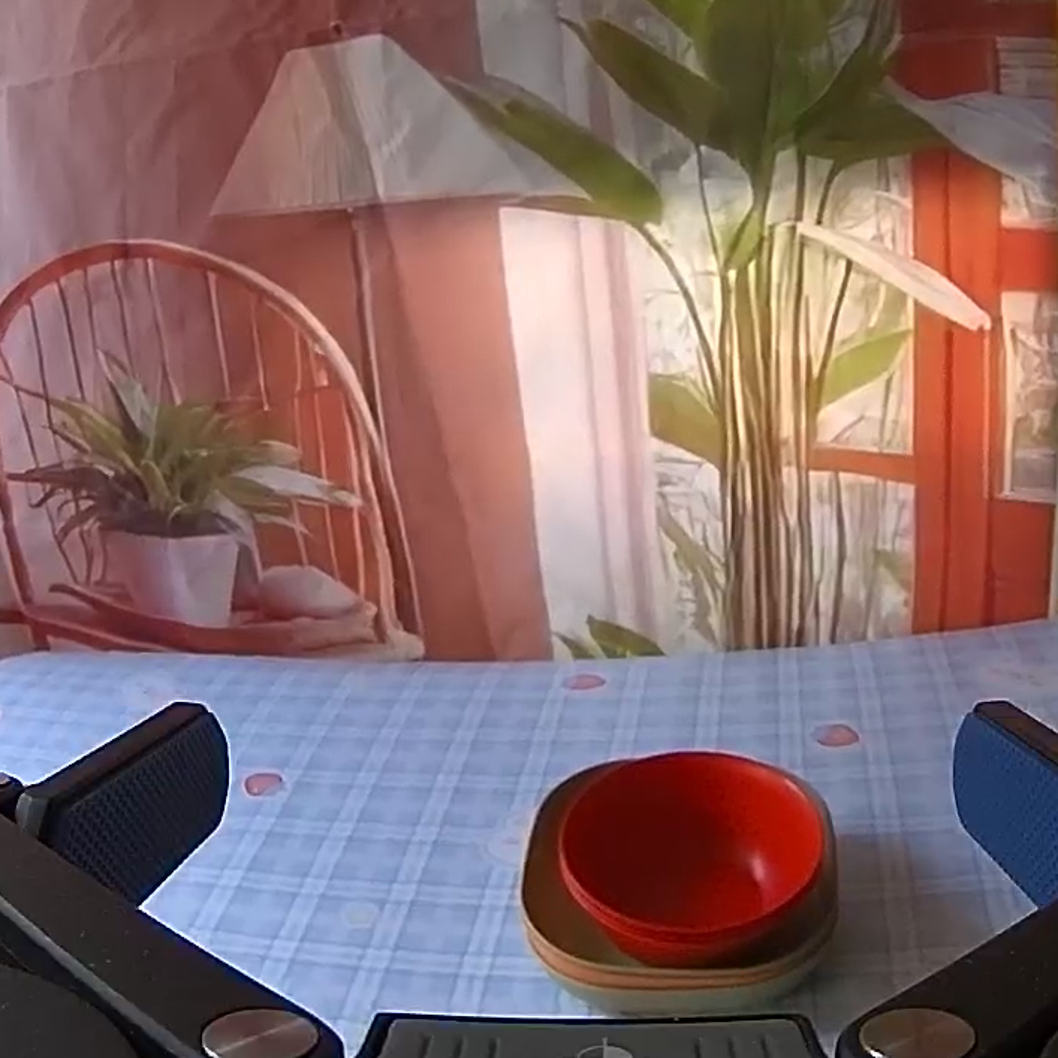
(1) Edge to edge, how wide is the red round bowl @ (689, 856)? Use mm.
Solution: 118
